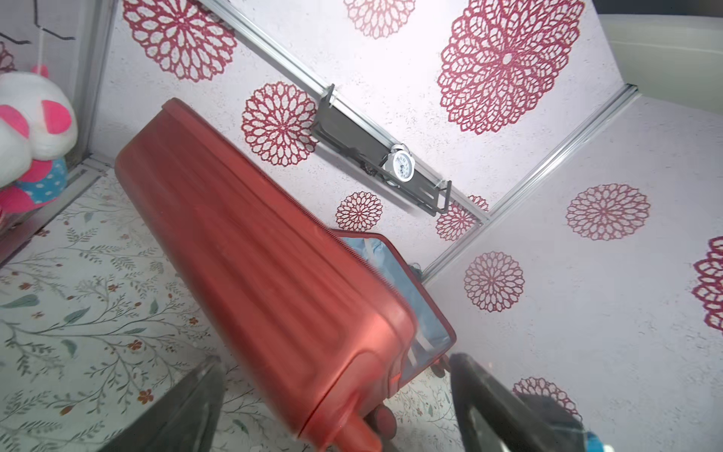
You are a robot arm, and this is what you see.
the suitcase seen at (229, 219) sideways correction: 10 centimeters left
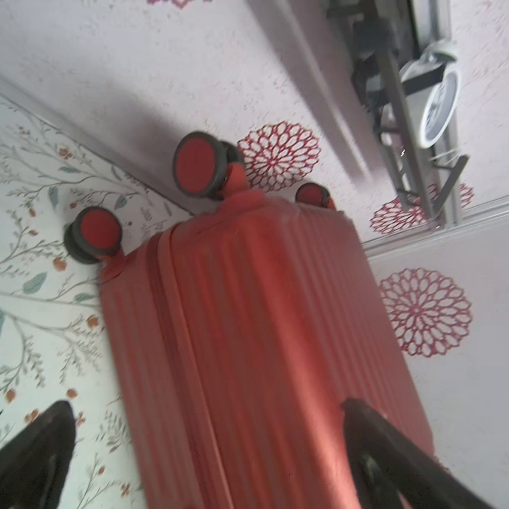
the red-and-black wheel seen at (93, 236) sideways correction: 14 centimeters left
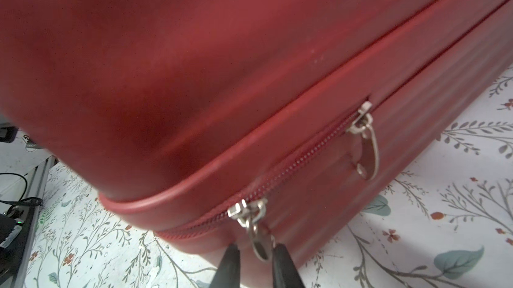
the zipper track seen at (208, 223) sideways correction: 2 centimeters left
